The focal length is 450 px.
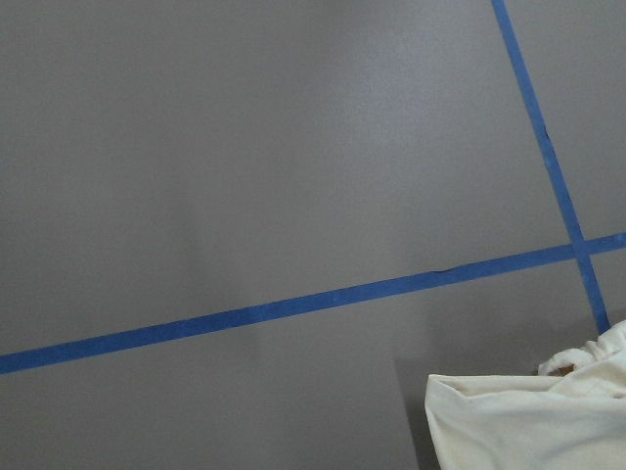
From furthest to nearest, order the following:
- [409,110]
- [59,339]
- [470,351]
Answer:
[409,110] > [470,351] > [59,339]

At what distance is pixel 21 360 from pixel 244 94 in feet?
0.670

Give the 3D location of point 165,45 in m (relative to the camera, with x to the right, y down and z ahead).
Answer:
(-0.097, -0.126, 0.298)

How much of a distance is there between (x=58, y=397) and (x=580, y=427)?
30.0 centimetres

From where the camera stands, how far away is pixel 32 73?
11.20 inches

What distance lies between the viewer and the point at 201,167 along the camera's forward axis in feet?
0.930

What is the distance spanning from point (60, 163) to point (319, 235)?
163 millimetres

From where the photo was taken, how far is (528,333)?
285mm

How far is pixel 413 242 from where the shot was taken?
288mm

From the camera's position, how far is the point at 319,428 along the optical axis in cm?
26.0

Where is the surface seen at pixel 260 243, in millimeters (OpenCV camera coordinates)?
(-32, 3, 278)

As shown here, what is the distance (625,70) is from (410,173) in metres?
0.188

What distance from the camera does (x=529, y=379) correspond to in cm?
27.4

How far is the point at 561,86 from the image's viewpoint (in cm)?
32.4

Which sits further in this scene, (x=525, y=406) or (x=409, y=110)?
(x=409, y=110)

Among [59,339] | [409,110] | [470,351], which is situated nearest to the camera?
[59,339]

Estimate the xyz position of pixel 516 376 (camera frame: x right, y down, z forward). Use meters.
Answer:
(0.123, 0.084, 0.274)

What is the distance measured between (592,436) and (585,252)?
11.4 cm

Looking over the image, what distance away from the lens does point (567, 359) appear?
27.0 cm

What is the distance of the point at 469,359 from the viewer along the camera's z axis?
27.7 cm

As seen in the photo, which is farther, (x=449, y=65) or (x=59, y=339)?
(x=449, y=65)

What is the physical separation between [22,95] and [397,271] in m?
0.258
